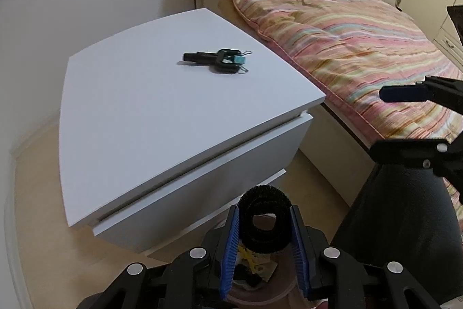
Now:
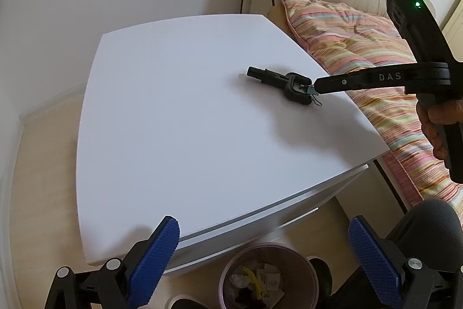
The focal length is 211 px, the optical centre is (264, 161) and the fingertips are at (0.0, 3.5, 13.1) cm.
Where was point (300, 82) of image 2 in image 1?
[229, 55]
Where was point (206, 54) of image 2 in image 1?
[152, 52]
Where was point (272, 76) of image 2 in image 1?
[203, 55]
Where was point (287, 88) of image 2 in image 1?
[217, 62]
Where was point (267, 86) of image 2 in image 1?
[201, 65]
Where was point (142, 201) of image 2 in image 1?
[111, 174]
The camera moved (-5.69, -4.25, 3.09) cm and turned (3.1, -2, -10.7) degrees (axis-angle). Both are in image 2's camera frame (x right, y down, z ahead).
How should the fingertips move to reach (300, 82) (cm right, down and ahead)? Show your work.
Match in image 1: (229, 55)
Lens distortion: too large to triangulate
Depth by eye ~ 25.0 cm
Right of the camera ~ 4.5 cm
Down from the camera ~ -10.0 cm
From the fingertips = (right, down, depth) - fingertips = (4.5, -10.0, 25.0) - (0.0, 3.5, 13.1) = (4.5, -13.5, 11.9) cm
Between the fingers? no
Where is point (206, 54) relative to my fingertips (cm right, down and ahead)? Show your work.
Match in image 1: (152, 52)
Lens distortion: too large to triangulate
Depth by eye ~ 26.0 cm
Right of the camera ~ -8.2 cm
Down from the camera ~ -15.0 cm
From the fingertips = (right, down, depth) - fingertips = (-8.2, -15.0, 26.0) - (0.0, 3.5, 13.1) = (-8.2, -18.5, 12.9) cm
Between the fingers? no
